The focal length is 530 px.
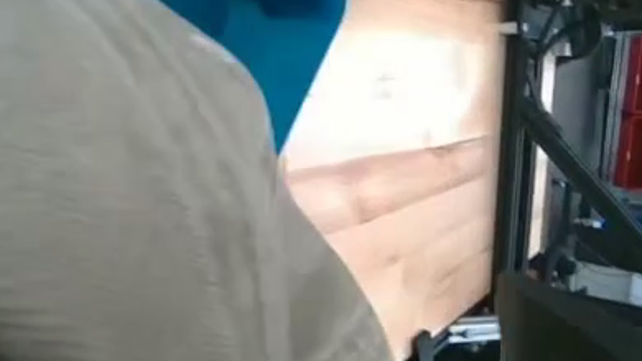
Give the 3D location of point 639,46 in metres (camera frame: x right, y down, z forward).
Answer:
(2.418, -1.010, 4.004)

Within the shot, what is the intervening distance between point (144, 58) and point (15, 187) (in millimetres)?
33

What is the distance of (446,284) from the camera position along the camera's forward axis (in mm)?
554

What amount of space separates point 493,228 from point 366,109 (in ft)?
1.022

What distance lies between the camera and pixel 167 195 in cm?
8.4

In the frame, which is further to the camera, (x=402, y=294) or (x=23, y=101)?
(x=402, y=294)

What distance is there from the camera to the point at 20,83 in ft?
0.243

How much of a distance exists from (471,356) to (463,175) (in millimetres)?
271

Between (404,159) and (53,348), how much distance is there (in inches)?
15.89

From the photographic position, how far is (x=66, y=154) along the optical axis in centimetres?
7.5

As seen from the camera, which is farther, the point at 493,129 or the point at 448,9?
the point at 493,129

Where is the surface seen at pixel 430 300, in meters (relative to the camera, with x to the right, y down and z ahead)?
(0.110, 0.121, 0.527)

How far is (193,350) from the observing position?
0.072m

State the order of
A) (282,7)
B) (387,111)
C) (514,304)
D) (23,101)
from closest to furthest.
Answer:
(23,101), (514,304), (282,7), (387,111)

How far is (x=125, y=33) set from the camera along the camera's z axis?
0.092 m

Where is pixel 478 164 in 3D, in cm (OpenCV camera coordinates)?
(17.2, -1.8, 57.8)

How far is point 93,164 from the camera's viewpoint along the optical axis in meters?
0.077

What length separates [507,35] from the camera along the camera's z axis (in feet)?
1.944

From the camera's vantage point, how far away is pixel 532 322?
89mm

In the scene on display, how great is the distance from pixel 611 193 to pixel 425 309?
236 millimetres

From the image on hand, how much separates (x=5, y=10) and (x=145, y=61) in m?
0.022

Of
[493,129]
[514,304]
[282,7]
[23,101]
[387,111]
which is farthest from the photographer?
[493,129]

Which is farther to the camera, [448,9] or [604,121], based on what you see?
[604,121]
